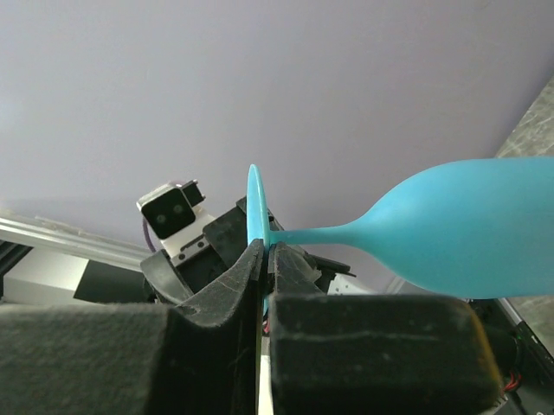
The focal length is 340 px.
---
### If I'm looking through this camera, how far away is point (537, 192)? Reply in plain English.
The distance from the camera to point (537, 192) is 15.0 cm.

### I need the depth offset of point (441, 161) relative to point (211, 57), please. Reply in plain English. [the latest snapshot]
From the viewpoint, point (441, 161) is farther than point (211, 57) by approximately 9.4 cm.

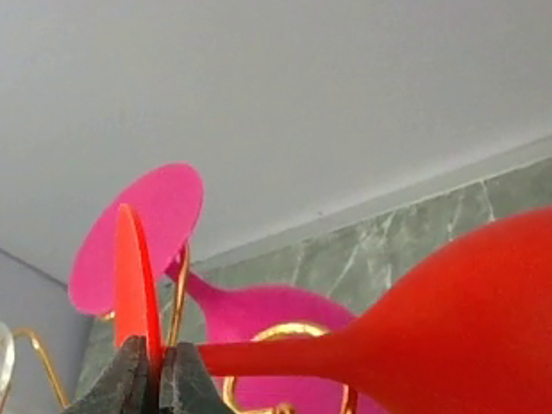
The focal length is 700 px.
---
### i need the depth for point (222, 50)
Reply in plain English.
The range from the camera to point (222, 50) is 57.2 cm.

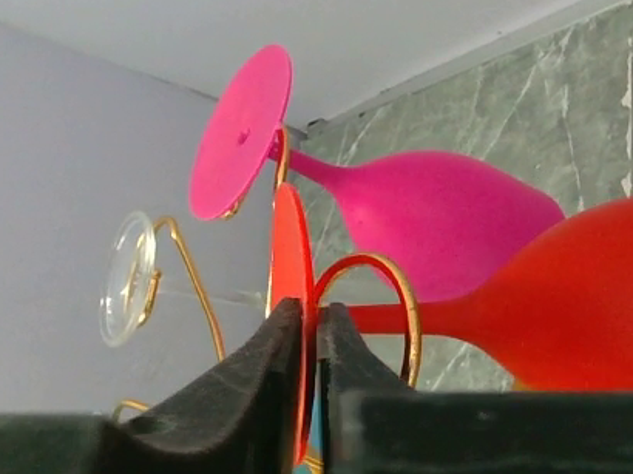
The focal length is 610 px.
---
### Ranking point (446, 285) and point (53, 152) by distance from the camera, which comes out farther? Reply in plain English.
Comparing how far point (446, 285) and point (53, 152) are from the camera, the farther is point (53, 152).

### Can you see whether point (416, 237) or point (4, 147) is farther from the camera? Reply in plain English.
Of point (416, 237) and point (4, 147), the one with the larger depth is point (4, 147).

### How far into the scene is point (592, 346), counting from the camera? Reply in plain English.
Looking through the camera, point (592, 346) is about 16.6 cm away.

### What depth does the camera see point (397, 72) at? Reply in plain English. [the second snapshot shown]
Along the camera's viewing axis, point (397, 72) is 58.4 cm out.

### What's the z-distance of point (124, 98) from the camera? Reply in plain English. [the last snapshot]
The depth of point (124, 98) is 78.8 cm.

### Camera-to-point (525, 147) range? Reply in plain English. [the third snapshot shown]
The range from the camera to point (525, 147) is 55.5 cm.

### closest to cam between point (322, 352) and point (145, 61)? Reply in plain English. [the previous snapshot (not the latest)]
Of point (322, 352) and point (145, 61), the camera is closer to point (322, 352).

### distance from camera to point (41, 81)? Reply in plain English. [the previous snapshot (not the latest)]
The camera is separated from point (41, 81) by 60.9 cm.

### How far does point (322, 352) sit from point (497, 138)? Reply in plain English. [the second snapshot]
The segment joining point (497, 138) and point (322, 352) has a length of 50.3 cm.

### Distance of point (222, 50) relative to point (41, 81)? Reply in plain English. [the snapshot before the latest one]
The distance separating point (41, 81) and point (222, 50) is roughly 16.7 cm.

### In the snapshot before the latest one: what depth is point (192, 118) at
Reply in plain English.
The camera is separated from point (192, 118) by 64.0 cm.

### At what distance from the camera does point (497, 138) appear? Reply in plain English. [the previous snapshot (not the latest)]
Along the camera's viewing axis, point (497, 138) is 63.6 cm out.

